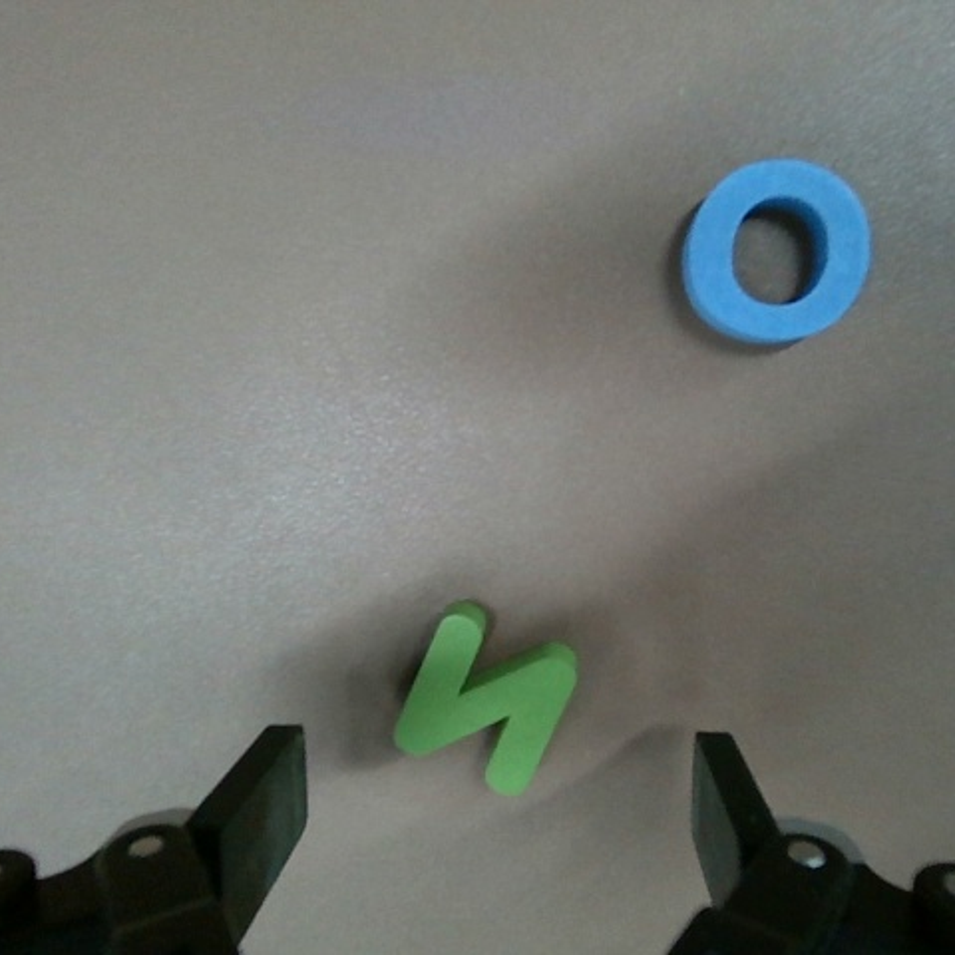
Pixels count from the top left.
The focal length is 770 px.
What two moves in the plane normal to the approach direction would put the TCP in line with the green zigzag letter? Report lengths in centimeters.
Answer:
left by 0 and up by 2
